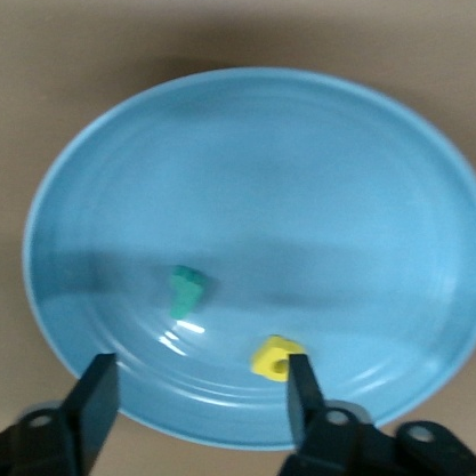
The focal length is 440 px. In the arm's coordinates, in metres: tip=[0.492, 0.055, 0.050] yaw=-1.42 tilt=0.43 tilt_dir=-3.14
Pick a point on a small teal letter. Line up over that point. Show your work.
Small teal letter: at (188, 289)
Going straight down, the gripper lands at: (214, 281)
Gap right in the image: about -0.012 m
Gap up in the image: about 0.001 m
Image right, in the arm's axes = (cos(yaw), sin(yaw)) = (cos(-1.42), sin(-1.42)) = (0.150, -0.989)
Image up, in the arm's axes = (-sin(yaw), cos(yaw)) = (0.989, 0.150)
Move = gap right * image right + gap up * image up = -0.012 * (0.150, -0.989) + 0.001 * (0.989, 0.150) = (-0.001, 0.012) m
Target = tip + move = (0.492, 0.055) + (-0.001, 0.012) = (0.491, 0.067) m
Distance to move = sqrt((-0.001)^2 + 0.012^2) = 0.012 m
Already lined up (within 0.02 m)? 0.012 < 0.02, so yes
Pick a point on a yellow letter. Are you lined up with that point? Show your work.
Yellow letter: at (277, 357)
Going straight down, the gripper lands at: (214, 281)
Gap right in the image: about 0.031 m
Gap up in the image: about -0.043 m
Image right, in the arm's axes = (cos(yaw), sin(yaw)) = (cos(-1.42), sin(-1.42)) = (0.150, -0.989)
Image up, in the arm's axes = (-sin(yaw), cos(yaw)) = (0.989, 0.150)
Move = gap right * image right + gap up * image up = 0.031 * (0.150, -0.989) + (-0.043) * (0.989, 0.150) = (-0.038, -0.037) m
Target = tip + move = (0.492, 0.055) + (-0.038, -0.037) = (0.454, 0.018) m
Distance to move = sqrt((-0.038)^2 + (-0.037)^2) = 0.053 m
Lined up (within 0.02 m)? 0.053 >= 0.02, so no
